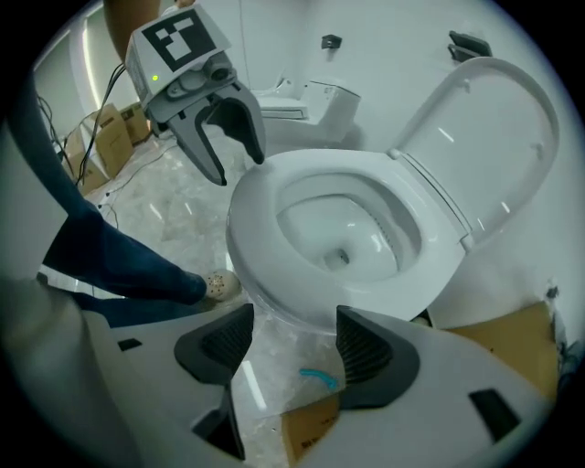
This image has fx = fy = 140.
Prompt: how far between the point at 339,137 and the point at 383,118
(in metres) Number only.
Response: 0.287

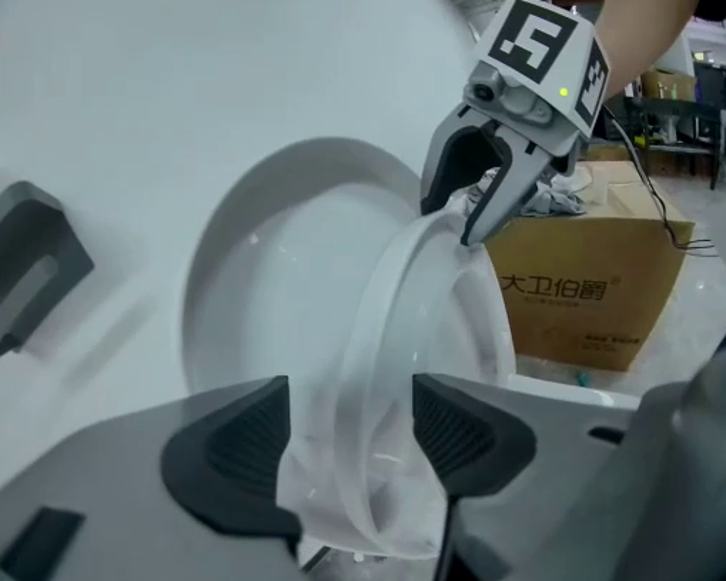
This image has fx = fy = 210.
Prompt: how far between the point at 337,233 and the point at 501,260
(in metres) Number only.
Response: 0.656

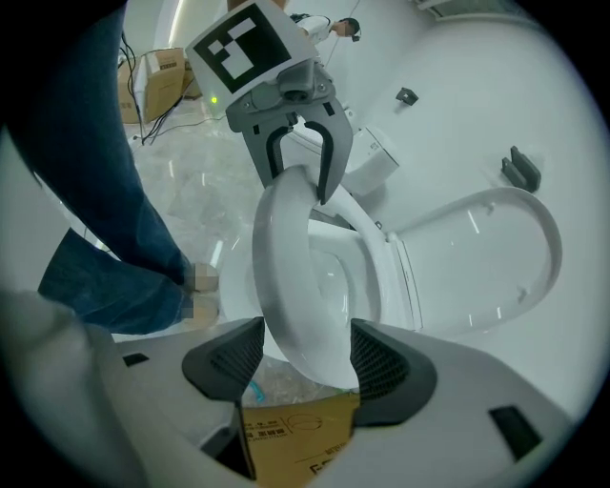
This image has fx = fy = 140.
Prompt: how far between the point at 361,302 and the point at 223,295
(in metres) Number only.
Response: 0.381

